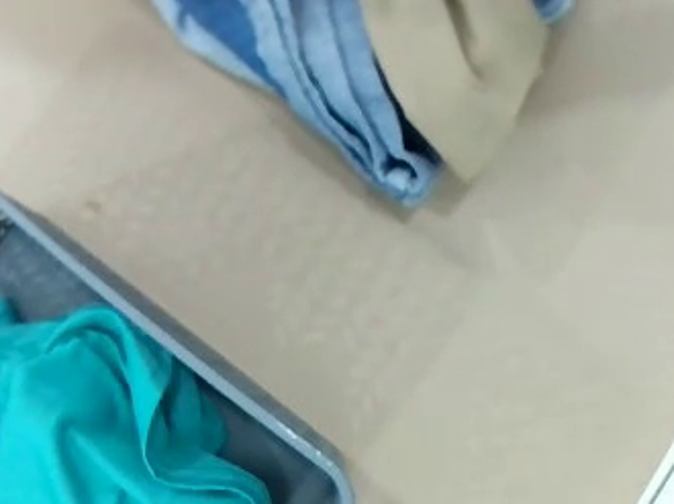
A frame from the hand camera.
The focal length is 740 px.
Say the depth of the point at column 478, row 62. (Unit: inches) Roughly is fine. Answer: 15 inches.
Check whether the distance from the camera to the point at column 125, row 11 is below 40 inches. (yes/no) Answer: Yes.
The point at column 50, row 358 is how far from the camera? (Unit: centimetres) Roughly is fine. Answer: 38 centimetres.
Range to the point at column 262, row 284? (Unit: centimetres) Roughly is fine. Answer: 47 centimetres.
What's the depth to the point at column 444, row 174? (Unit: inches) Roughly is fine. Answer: 18 inches.
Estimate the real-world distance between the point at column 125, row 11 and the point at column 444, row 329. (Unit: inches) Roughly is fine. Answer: 12 inches.
